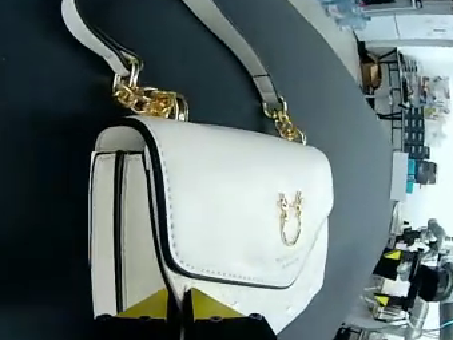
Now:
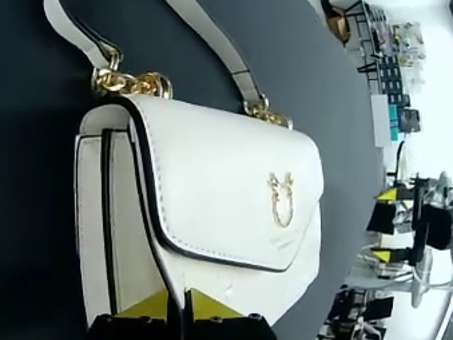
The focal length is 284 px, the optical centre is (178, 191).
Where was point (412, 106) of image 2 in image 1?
[430, 158]
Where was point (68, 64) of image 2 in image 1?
moved
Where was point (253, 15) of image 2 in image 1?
[327, 121]
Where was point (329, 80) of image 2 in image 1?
[363, 155]
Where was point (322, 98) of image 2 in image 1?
[356, 173]
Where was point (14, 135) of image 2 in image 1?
moved
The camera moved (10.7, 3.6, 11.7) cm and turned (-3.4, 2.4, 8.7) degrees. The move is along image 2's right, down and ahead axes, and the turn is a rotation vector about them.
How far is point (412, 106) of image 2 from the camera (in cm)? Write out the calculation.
In image 1: (430, 158)
Lens distortion: too large to triangulate
Depth by eye ~ 351.4 cm
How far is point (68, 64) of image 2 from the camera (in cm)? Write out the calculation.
In image 1: it moved, so can't triangulate
Depth by eye ~ 12.8 cm
